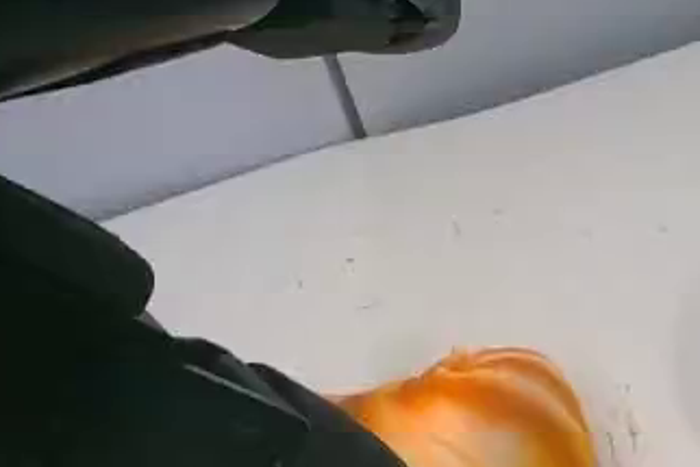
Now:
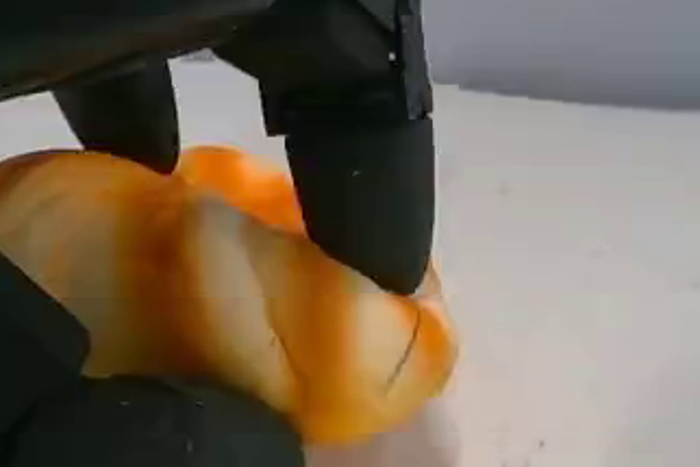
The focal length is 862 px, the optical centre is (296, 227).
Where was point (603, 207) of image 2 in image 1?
[571, 190]
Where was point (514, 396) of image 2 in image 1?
[590, 363]
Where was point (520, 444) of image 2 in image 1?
[613, 394]
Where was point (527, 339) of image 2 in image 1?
[576, 319]
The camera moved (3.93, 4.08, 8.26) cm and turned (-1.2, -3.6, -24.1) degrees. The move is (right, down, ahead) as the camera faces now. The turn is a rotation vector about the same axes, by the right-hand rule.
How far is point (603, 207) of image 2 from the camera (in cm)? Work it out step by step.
Match in image 1: (571, 190)
Lens distortion: small
Without the rotation = (571, 190) rotated by (1.2, 3.6, 24.1) degrees = (625, 301)
Parallax in y = 301 − 207 = 94 px
Pixels from centre = 301 − 227 = 74 px
Depth = (focal length × move down − pixels from centre × move ahead) ÷ parallax = (862 × 4.08 − 74 × 8.26) ÷ 94 = (3516.96 − 611.24) ÷ 94 = 2905.72 ÷ 94 = 30.9 cm
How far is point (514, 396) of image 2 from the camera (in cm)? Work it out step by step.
Match in image 1: (590, 363)
Lens distortion: small
Without the rotation = (590, 363) rotated by (1.2, 3.6, 24.1) degrees = (569, 469)
Parallax in y = 469 − 396 = 73 px
Pixels from centre = 469 − 227 = 242 px
Depth = (focal length × move down − pixels from centre × move ahead) ÷ parallax = (862 × 4.08 − 242 × 8.26) ÷ 73 = (3516.96 − 1998.92) ÷ 73 = 1518.04 ÷ 73 = 20.8 cm
